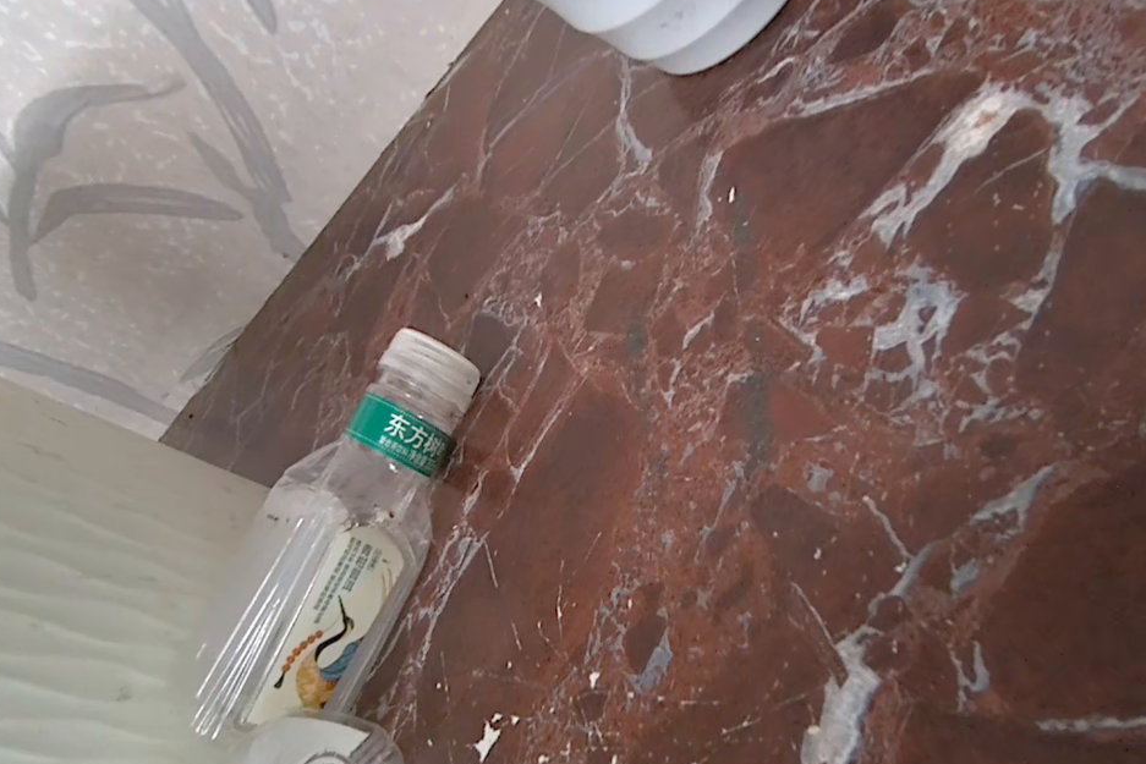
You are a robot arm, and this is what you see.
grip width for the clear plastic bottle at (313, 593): 0.06 meters.
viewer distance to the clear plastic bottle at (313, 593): 0.31 meters.
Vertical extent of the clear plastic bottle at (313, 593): 0.06 meters.
